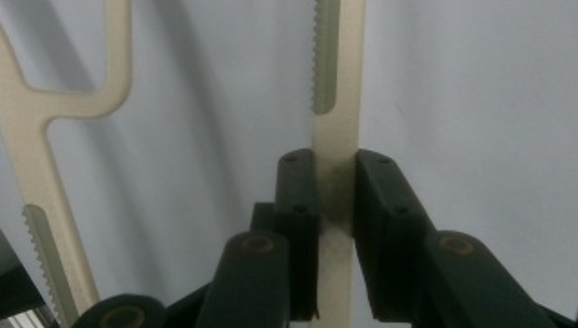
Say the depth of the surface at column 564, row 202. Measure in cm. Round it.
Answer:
Close to 14cm.
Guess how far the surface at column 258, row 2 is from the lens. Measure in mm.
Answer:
I'd say 134mm.
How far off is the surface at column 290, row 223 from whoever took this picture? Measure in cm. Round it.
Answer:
Around 7cm.
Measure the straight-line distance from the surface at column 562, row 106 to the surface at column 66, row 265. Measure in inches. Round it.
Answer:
Close to 6in.
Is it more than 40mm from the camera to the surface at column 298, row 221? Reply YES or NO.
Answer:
YES.
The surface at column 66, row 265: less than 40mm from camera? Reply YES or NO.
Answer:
NO.
